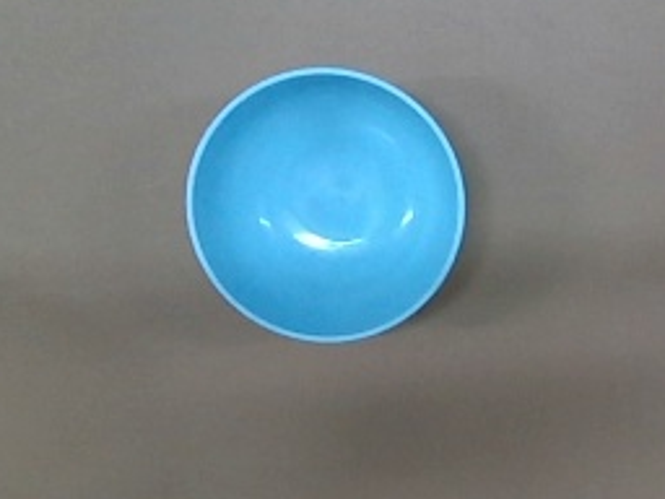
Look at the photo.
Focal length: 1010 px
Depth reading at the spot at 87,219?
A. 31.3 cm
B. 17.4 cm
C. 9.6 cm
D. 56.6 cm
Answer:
D
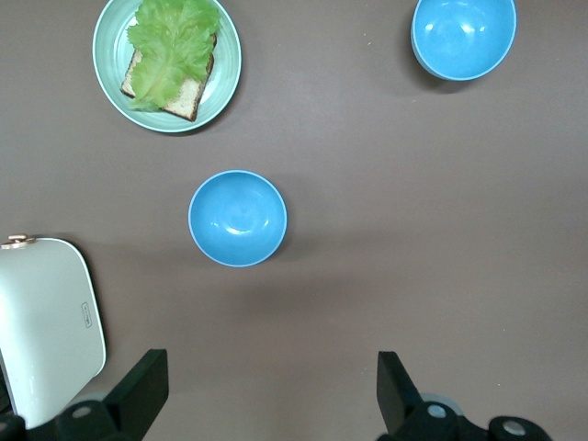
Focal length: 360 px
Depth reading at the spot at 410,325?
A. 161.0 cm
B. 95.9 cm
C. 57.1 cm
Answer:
C
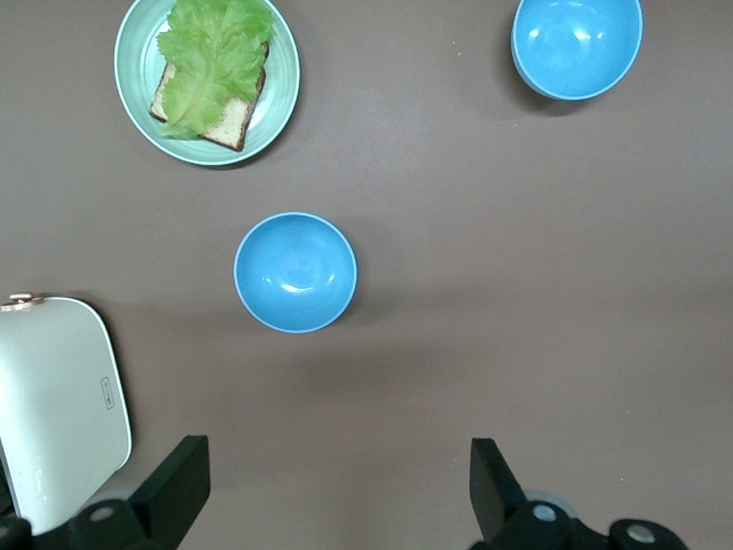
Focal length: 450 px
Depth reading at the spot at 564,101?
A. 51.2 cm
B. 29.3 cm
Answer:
A
